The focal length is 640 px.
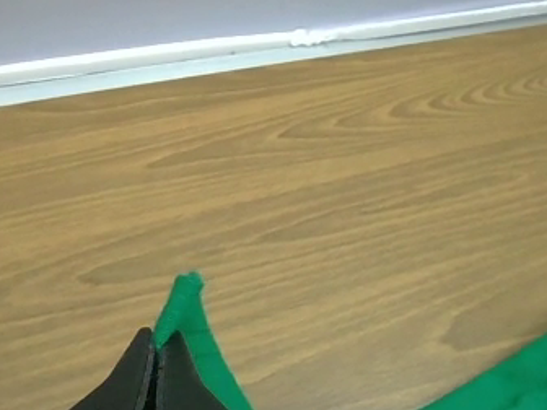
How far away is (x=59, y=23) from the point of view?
427 mm

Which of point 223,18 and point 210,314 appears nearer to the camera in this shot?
point 210,314

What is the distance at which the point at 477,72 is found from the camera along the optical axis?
54.3cm

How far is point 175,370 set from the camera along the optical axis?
112mm

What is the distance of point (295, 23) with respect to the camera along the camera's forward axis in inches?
20.48

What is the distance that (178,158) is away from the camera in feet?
1.389

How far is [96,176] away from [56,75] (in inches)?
3.60

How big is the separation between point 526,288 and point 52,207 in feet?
1.009

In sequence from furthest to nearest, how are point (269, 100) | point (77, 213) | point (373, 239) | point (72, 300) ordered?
1. point (269, 100)
2. point (373, 239)
3. point (77, 213)
4. point (72, 300)

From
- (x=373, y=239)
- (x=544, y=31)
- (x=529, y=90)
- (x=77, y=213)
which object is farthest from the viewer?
(x=544, y=31)

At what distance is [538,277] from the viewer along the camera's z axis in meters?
0.441

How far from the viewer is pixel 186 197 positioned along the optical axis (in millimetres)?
408

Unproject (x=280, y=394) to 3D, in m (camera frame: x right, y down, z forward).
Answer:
(0.004, 0.105, 0.350)

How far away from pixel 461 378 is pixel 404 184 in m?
0.139

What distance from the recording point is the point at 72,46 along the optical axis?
0.446 metres

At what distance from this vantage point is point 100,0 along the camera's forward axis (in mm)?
427

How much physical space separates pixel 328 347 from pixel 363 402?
0.037m

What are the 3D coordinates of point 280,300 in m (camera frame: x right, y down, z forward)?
(0.004, 0.057, 0.383)

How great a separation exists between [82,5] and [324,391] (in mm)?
292

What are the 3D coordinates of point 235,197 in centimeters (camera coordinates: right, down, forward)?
(-2.5, -0.4, 41.7)

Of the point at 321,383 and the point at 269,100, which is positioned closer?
the point at 321,383

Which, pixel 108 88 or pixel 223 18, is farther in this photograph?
pixel 223 18

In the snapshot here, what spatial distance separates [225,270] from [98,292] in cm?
7.8
